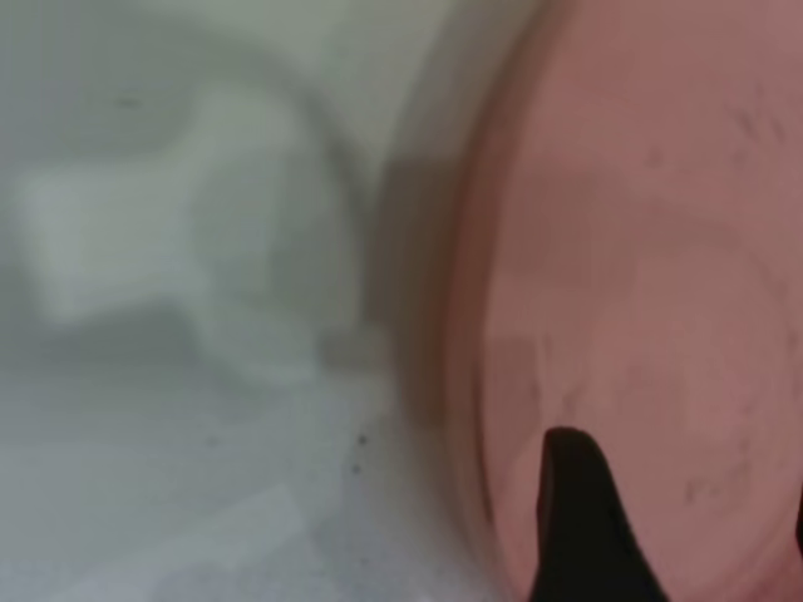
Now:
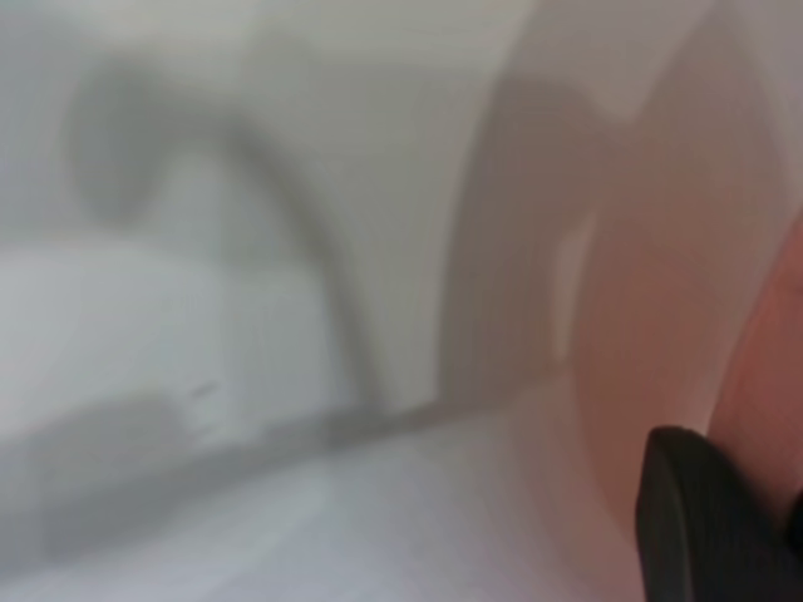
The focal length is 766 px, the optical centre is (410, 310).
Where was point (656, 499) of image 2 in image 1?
on the gripper
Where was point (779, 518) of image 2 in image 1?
on the gripper
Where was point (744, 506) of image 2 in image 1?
on the gripper
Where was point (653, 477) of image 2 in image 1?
on the gripper
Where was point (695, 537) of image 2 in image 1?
on the gripper
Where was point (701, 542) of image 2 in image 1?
on the gripper
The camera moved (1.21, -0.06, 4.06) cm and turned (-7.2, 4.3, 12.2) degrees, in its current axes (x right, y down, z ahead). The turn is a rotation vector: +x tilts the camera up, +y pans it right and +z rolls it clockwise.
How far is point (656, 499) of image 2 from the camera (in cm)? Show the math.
Match in image 1: it moves with the camera, so can't triangulate
Depth: about 12.3 cm
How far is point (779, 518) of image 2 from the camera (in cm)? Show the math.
Match in image 1: it moves with the camera, so can't triangulate
Depth: about 10.0 cm
